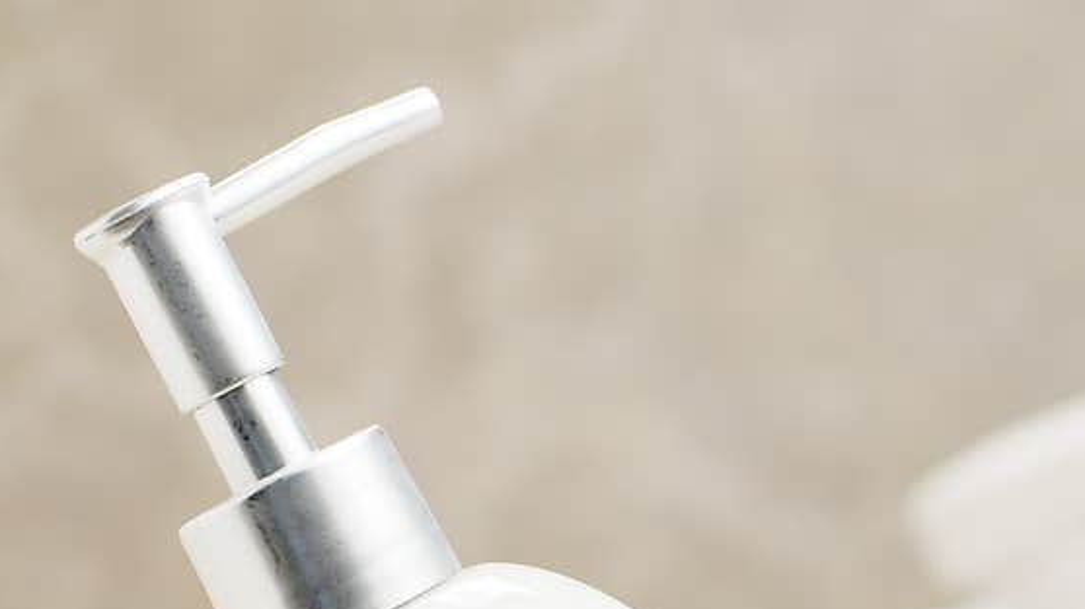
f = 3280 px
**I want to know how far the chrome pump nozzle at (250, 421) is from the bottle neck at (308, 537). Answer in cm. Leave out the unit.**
1.9

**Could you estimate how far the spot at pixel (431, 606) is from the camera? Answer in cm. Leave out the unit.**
45.3

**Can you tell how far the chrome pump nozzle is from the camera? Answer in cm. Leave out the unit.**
45.8

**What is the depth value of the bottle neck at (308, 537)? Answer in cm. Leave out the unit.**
45.4

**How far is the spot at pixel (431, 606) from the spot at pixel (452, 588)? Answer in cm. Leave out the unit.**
0.5

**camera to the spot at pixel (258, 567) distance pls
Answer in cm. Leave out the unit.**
45.5

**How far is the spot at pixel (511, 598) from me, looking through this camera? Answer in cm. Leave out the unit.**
45.5

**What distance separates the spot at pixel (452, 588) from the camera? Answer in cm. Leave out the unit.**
45.6

